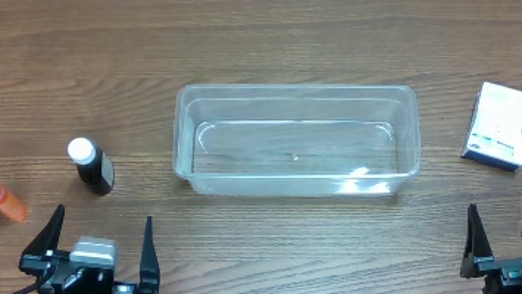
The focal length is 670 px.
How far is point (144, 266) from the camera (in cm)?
70.5
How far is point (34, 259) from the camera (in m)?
0.688
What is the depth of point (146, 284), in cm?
71.8
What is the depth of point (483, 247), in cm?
70.3
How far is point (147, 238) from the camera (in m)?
0.733
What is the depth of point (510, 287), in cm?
69.7
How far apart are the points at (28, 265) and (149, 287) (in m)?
0.126
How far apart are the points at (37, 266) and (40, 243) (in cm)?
2.7
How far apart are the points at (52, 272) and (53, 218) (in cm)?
7.0
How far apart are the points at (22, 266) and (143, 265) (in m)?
0.122
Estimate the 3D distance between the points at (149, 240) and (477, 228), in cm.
35.5
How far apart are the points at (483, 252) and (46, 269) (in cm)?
45.0
